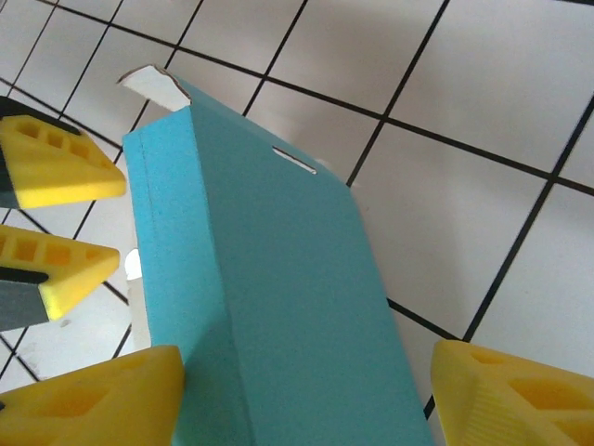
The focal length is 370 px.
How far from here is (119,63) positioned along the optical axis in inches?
13.41

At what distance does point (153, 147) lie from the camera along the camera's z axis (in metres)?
0.11

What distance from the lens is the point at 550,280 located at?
0.602ft

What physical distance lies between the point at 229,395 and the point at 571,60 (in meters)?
0.24

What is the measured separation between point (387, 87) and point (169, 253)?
19.1 cm

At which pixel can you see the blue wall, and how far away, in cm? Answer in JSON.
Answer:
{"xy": [278, 307], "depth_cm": 11.0}

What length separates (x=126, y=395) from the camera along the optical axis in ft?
0.22

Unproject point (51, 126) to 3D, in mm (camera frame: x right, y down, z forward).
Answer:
(-130, -53, 192)

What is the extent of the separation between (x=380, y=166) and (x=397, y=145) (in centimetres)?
1.7

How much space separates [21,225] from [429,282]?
367mm

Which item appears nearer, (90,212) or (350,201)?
(350,201)

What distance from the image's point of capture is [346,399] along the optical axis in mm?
123

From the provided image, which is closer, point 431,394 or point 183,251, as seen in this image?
point 183,251

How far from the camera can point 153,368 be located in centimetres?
7.8

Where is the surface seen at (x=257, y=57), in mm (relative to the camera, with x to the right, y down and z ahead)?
(-30, -130, 281)

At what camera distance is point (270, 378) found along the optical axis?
9.4 centimetres

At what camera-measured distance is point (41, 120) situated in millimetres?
190
